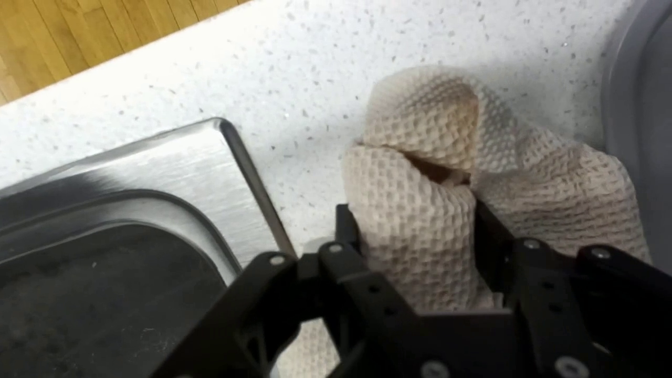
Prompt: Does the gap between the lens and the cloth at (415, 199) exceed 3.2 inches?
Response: yes

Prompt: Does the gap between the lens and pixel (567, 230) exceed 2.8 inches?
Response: yes

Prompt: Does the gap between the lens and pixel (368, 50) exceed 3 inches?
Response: yes

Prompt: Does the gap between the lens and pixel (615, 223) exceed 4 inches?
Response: yes

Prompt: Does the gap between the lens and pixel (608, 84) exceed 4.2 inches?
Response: yes

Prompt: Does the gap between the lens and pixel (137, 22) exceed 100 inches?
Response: no

